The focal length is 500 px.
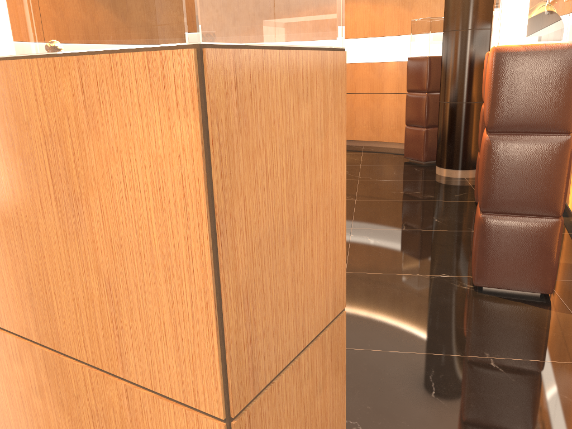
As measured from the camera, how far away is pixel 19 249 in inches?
34.7

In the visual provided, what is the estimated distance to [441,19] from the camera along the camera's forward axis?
6731 millimetres

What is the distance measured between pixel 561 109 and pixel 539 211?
1.94 ft

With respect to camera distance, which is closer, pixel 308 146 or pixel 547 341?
pixel 308 146

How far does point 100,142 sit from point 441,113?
242 inches

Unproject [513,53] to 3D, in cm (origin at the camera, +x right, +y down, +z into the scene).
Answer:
(125, -89, 273)

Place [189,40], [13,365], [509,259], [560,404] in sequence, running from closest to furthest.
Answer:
[189,40] → [13,365] → [560,404] → [509,259]

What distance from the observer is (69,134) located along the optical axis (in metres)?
0.72

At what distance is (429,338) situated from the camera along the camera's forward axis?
266 centimetres

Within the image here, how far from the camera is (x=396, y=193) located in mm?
5641

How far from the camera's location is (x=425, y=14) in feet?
25.2

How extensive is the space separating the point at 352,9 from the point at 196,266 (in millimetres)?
8600

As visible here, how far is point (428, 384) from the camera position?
2.28 metres

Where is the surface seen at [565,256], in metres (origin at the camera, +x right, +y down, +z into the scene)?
(2.09, 0.31, 3.70)

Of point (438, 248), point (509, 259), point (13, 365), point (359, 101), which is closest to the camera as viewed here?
point (13, 365)

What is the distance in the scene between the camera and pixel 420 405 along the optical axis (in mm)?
2141

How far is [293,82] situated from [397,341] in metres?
2.17

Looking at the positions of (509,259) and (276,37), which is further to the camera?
(509,259)

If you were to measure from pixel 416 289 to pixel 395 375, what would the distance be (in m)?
0.98

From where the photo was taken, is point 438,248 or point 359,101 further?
point 359,101

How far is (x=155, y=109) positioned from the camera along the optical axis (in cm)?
62

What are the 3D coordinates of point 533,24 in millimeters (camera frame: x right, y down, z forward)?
(1346, -1030, 2691)

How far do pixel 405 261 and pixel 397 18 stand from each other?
5661mm
